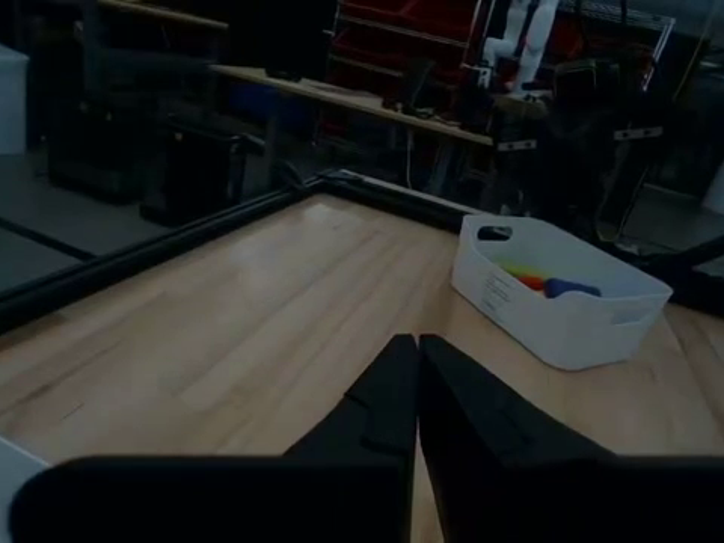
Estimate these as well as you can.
In this picture, how far from the camera is the spot at column 536, row 356? Reply in plain English. The spot at column 536, row 356 sits about 46.1 centimeters away.
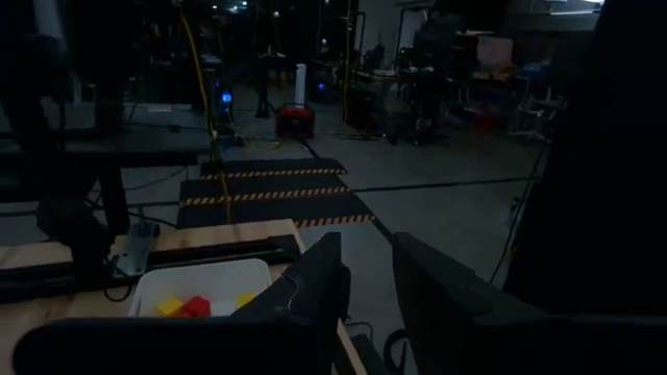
In this picture, how far from the camera is the spot at column 401, row 213? Reply in plain English. The spot at column 401, row 213 sits about 285.1 centimeters away.
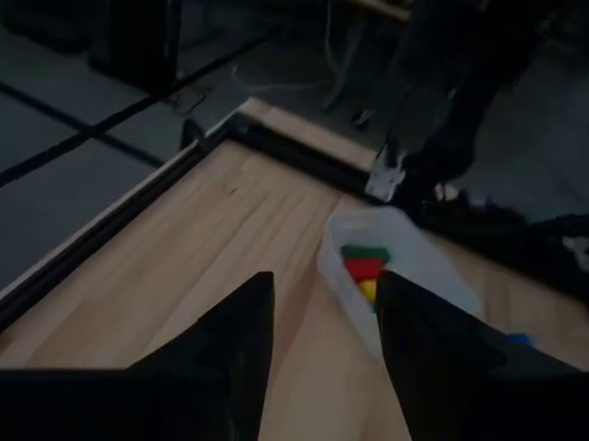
In this picture, how far from the camera is the spot at column 290, row 306? Reply in plain English. The spot at column 290, row 306 sits about 52.9 centimeters away.
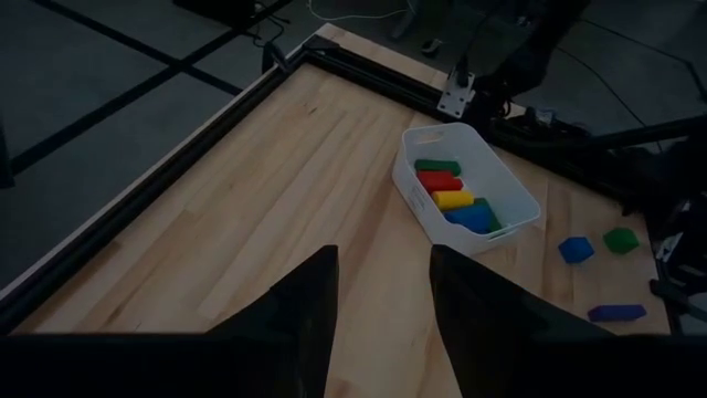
In this picture, how far from the camera is the spot at column 401, row 236? Reply in plain English. The spot at column 401, row 236 sits about 51.5 centimeters away.
